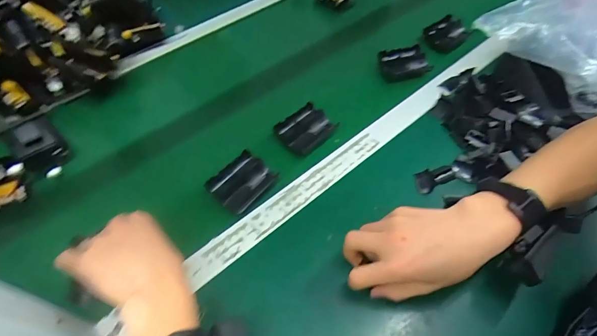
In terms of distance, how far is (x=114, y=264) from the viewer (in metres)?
0.296

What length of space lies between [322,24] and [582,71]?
0.542 meters

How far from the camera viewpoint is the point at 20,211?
49.2 centimetres

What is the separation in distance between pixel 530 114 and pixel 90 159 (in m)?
0.794

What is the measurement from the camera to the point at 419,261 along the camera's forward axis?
1.012 ft

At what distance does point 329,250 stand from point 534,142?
0.324 m

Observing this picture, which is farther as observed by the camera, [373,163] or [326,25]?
[326,25]

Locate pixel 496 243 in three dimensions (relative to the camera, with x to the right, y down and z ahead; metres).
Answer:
(0.183, 0.070, 0.309)

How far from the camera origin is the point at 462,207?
0.331 m

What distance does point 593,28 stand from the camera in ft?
1.759

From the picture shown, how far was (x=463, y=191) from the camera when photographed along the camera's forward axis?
437mm

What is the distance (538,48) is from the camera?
493mm

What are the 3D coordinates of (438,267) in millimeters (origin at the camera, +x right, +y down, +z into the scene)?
(130, 93, 310)

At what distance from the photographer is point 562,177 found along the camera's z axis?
33.4 cm

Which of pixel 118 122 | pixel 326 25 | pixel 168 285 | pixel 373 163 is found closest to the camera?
pixel 168 285

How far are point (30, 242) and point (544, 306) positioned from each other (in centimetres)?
68.9

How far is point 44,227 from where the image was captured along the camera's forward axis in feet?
1.709

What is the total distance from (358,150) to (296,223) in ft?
0.490

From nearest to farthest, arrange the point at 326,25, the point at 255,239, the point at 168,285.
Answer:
1. the point at 168,285
2. the point at 255,239
3. the point at 326,25

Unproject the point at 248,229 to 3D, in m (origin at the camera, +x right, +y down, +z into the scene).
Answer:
(-0.064, 0.078, 0.423)

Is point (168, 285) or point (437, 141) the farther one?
point (437, 141)

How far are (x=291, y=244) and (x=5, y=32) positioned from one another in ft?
1.904

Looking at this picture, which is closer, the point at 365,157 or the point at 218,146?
the point at 365,157
